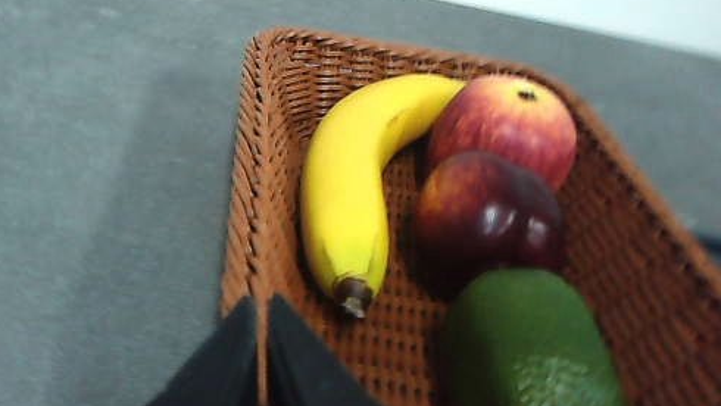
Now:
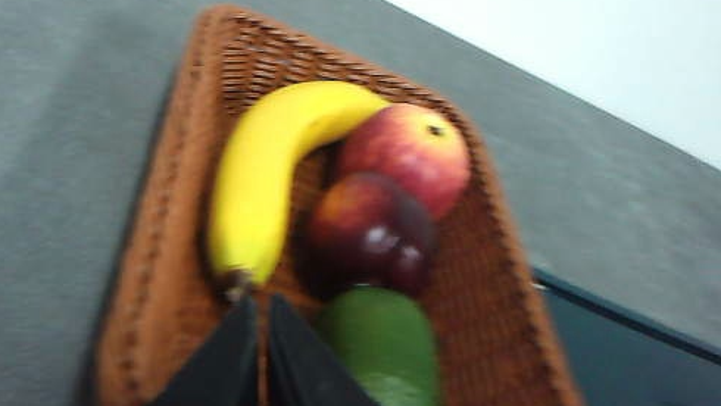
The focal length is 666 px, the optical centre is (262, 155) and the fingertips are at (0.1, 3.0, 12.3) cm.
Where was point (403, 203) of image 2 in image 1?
[513, 174]
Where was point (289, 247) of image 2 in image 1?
[395, 252]
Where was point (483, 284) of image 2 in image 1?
[627, 249]
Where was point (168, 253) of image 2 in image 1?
[267, 268]
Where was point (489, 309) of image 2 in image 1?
[641, 275]
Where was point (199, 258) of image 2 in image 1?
[304, 278]
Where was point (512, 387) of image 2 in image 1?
[694, 355]
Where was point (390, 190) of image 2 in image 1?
[494, 163]
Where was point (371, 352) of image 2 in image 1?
[522, 335]
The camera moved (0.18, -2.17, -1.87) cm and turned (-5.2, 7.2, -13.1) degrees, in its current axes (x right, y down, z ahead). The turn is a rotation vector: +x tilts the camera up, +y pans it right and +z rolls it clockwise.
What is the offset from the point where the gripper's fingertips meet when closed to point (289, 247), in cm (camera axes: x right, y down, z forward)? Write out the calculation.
Match in image 1: (395, 252)
Lens distortion: small
Corrected for the turn = (395, 252) rotated by (5.2, -7.2, 13.1) degrees = (292, 208)
Parallax in y = 208 - 247 = -39 px
Pixels from centre = 208 - 155 = 53 px
Depth = (focal length * move down - pixels from centre * move ahead) / parallax = (666 * (-2.17) - 53 * (-1.87)) / (-39) = (-1445.22 - (-99.11)) / (-39) = -1346.11 / (-39) = 34.5 cm
Right of the camera = (x - centre x) * depth / focal length = (289 - 262) * 34.5 / 666 = 1.4 cm
Down from the camera = (y - centre y) * depth / focal length = (247 - 155) * 34.5 / 666 = 4.8 cm
From the fingertips = (right, down, depth) - fingertips = (1.4, 4.8, 34.5) - (0.1, 3.0, 12.3) = (1.3, 1.8, 22.2) cm
Would closing now pinch that exact spot? no
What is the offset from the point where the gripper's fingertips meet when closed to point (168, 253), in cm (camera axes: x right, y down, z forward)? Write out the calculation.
Match in image 1: (267, 268)
Lens distortion: small
Corrected for the turn = (267, 268) rotated by (5.2, -7.2, 13.1) degrees = (165, 196)
Parallax in y = 196 - 253 = -57 px
Pixels from centre = 196 - 155 = 41 px
Depth = (focal length * move down - pixels from centre * move ahead) / parallax = (666 * (-2.17) - 41 * (-1.87)) / (-57) = (-1445.22 - (-76.67)) / (-57) = -1368.55 / (-57) = 24.0 cm
Right of the camera = (x - centre x) * depth / focal length = (168 - 262) * 24.0 / 666 = -3.4 cm
Down from the camera = (y - centre y) * depth / focal length = (253 - 155) * 24.0 / 666 = 3.5 cm
From the fingertips = (right, down, depth) - fingertips = (-3.4, 3.5, 24.0) - (0.1, 3.0, 12.3) = (-3.5, 0.5, 11.7) cm
Would closing now pinch that exact spot? no
